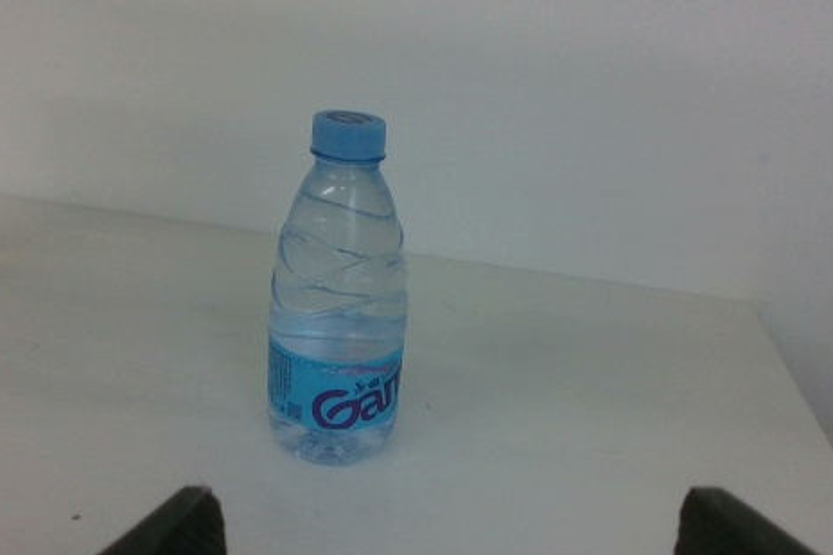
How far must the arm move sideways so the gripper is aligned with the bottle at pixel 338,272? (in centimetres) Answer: left by 4.1
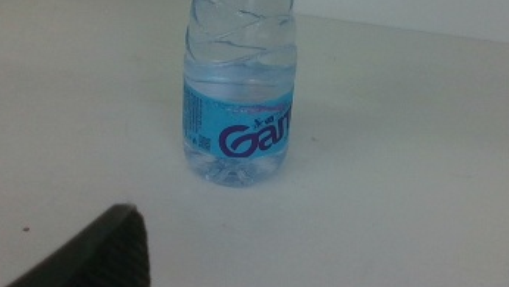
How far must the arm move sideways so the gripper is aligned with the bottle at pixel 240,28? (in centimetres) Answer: left by 4.0
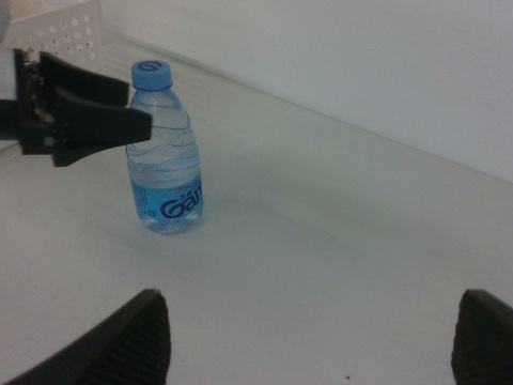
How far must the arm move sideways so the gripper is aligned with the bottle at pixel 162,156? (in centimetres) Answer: left by 11.9
